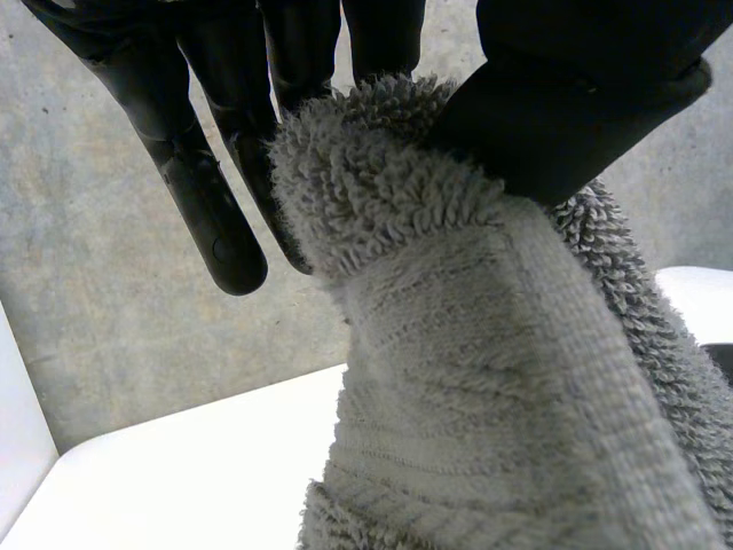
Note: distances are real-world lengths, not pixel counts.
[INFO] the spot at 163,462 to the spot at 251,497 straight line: 17.4 centimetres
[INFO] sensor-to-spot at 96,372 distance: 66.7 centimetres
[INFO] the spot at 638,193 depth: 92.0 centimetres
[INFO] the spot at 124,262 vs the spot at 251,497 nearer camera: The spot at 251,497
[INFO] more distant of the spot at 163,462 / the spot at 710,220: The spot at 710,220
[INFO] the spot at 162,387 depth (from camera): 69.8 centimetres
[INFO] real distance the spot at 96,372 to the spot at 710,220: 124.4 centimetres
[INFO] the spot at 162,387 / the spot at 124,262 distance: 20.1 centimetres
